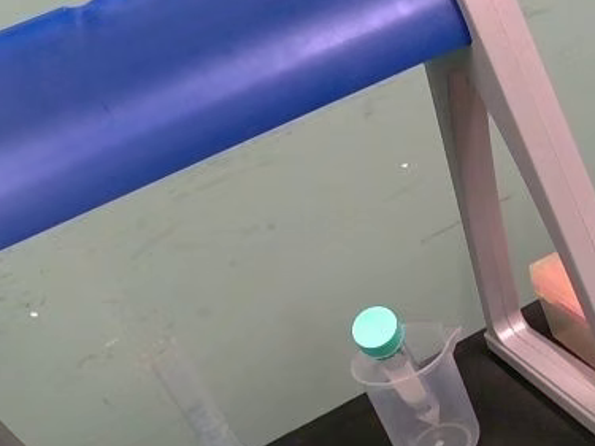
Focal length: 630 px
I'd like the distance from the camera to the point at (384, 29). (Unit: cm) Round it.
25 cm
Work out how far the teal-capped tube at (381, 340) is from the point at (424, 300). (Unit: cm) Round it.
44 cm
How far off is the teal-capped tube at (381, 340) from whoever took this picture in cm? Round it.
28 cm
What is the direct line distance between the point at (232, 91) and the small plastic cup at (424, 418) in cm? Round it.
18 cm
